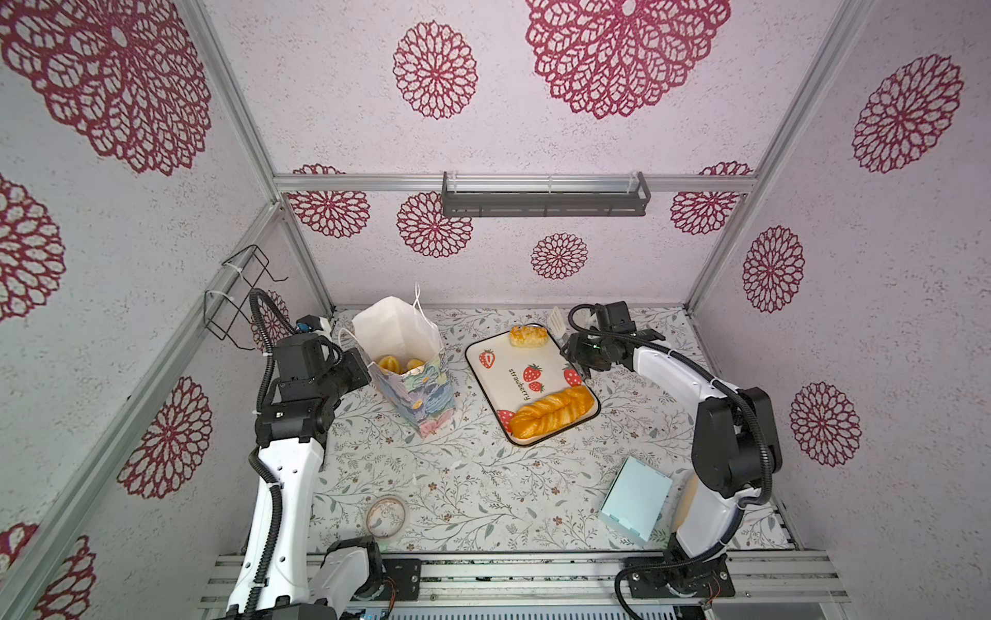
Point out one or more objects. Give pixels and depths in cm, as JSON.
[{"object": "aluminium base rail", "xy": [814, 582], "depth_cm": 76.7}, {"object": "round tape roll", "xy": [385, 516], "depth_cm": 83.8}]
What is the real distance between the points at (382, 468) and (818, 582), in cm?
94.1
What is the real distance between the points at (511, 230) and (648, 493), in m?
0.744
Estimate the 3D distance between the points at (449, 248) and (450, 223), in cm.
8.2
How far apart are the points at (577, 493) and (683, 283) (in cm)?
75.8
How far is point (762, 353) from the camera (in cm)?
97.3
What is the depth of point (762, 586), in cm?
75.6
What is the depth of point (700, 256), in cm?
114.6
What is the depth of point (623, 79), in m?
0.793
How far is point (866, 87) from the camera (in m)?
0.695
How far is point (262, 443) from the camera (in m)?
0.477
